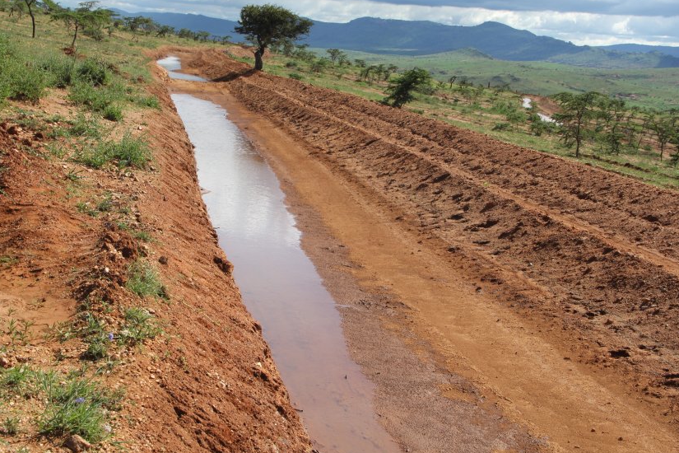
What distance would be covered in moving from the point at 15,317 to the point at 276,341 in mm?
4606

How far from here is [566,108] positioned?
29356 millimetres

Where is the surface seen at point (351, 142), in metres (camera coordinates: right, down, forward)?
(0.51, -3.68, 24.60)

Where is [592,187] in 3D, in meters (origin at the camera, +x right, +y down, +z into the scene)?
(7.17, -1.11, 15.80)

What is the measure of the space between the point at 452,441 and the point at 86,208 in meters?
6.41

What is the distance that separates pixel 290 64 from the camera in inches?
2504

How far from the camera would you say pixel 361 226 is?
1576 centimetres

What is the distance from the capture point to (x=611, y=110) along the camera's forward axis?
6946cm

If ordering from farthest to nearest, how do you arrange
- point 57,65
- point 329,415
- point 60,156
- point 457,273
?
point 57,65 → point 457,273 → point 60,156 → point 329,415

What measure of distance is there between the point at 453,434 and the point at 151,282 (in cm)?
447

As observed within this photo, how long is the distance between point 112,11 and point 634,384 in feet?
138

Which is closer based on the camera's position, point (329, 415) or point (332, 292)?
point (329, 415)

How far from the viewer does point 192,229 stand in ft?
37.6

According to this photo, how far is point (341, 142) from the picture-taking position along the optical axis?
82.5 ft

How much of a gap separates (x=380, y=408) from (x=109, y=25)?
66.1m

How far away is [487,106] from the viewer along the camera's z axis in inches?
2188

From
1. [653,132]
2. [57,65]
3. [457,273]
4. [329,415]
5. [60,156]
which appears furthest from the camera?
[653,132]

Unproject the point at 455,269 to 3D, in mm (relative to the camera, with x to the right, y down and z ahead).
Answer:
(2662, 990, 12817)

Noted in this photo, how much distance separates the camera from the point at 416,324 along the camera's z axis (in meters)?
10.4

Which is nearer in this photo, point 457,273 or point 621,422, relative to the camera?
point 621,422

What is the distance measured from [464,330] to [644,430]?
3332 millimetres

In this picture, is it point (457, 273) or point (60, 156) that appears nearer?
point (60, 156)

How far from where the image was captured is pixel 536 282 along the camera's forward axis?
11.9 metres
